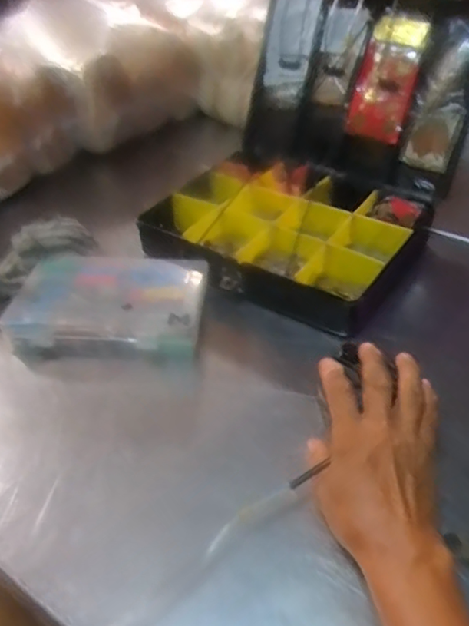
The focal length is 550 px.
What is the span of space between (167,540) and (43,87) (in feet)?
1.935

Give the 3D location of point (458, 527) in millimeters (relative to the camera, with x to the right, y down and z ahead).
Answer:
(162, 155, 391)

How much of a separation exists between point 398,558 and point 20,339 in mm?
400

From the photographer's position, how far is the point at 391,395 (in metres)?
0.403

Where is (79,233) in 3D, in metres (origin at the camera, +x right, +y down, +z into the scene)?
(-0.184, -0.094, 0.659)

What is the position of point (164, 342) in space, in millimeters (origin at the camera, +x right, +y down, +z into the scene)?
(-67, 29, 527)

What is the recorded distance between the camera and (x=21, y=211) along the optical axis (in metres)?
0.791

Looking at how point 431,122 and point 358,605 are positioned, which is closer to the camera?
point 358,605

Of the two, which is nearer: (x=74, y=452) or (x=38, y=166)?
(x=74, y=452)

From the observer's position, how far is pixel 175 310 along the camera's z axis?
529 mm

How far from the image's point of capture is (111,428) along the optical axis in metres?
0.484

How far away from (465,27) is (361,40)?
12.1 centimetres

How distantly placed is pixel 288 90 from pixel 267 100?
0.032 m

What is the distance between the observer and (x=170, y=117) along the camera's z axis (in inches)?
35.87

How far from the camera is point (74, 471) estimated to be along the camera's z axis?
1.494ft

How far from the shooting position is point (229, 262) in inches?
23.58

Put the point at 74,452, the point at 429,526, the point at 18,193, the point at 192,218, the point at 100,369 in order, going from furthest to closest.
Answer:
the point at 18,193, the point at 192,218, the point at 100,369, the point at 74,452, the point at 429,526

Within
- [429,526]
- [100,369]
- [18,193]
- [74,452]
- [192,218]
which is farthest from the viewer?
[18,193]

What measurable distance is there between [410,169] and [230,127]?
0.368 metres

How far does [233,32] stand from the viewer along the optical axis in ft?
2.848

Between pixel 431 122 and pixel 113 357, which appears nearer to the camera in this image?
pixel 113 357

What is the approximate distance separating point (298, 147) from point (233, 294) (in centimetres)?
25.7

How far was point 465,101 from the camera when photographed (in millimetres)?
645
